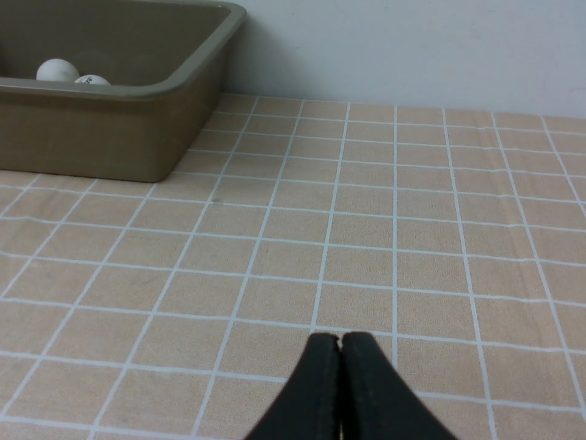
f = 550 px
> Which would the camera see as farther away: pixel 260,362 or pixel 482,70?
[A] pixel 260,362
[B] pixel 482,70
B
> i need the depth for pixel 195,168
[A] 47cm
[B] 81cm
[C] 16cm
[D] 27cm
A
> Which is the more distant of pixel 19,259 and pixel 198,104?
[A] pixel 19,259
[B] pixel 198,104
B
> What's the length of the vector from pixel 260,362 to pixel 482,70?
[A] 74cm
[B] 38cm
B
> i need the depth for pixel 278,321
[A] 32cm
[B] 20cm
A
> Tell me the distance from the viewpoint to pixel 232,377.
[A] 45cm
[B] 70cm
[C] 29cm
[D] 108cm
C
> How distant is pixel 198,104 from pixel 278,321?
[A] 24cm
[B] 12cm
A
